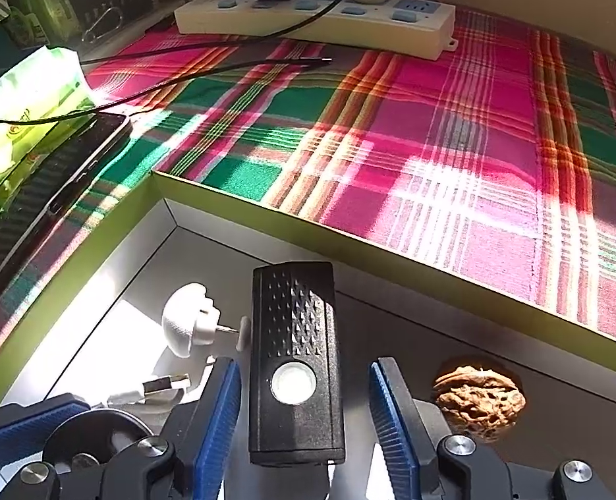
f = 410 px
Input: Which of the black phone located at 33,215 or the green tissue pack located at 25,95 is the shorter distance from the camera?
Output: The black phone is closer to the camera.
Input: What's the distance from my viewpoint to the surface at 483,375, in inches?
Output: Maybe 4.1 inches.
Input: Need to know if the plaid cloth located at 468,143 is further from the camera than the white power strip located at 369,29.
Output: Nope.
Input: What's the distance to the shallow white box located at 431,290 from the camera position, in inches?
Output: About 4.9 inches.
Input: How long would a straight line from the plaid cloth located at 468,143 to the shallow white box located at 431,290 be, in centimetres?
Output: Best guess: 11.4 centimetres.
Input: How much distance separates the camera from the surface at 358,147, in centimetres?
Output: Maybe 20.8 centimetres.
